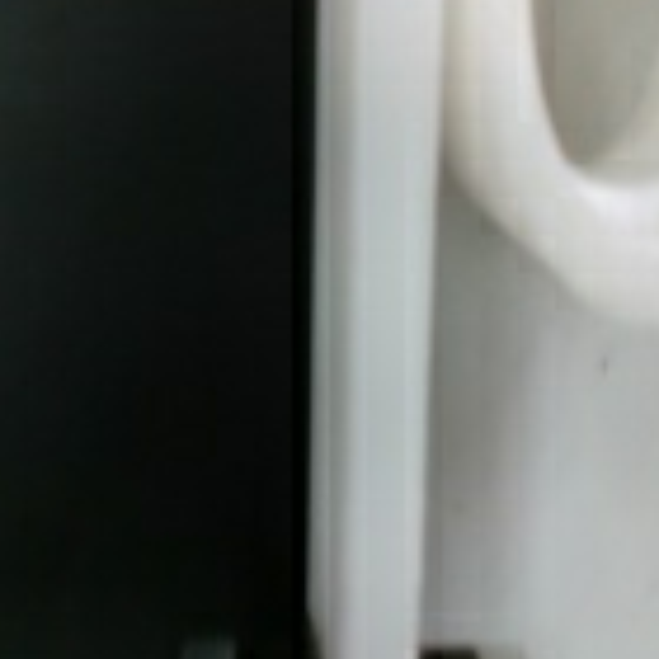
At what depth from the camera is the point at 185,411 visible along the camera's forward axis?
0.313ft

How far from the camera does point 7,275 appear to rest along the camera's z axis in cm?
9.0

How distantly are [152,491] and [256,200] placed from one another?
2.5 cm

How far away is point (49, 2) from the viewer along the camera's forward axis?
0.283 feet

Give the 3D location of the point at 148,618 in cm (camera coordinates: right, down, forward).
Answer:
(-2.4, 2.2, 9.8)

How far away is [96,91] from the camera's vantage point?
8.8 cm

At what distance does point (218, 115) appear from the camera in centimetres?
9.1

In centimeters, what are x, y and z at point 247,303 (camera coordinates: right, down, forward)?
(-1.1, -0.2, 9.5)

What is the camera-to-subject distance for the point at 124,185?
90 millimetres

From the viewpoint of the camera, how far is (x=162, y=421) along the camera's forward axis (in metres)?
0.095

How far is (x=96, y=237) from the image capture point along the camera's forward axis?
0.091 meters

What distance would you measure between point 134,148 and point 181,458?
0.077 feet

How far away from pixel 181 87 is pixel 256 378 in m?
0.023

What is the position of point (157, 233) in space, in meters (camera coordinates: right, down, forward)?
(-0.021, -0.007, 0.092)

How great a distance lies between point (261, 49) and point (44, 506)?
0.141 feet

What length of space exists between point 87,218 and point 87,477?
0.019 meters

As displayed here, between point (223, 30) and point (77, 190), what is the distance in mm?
21

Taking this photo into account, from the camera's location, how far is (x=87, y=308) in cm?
9.2
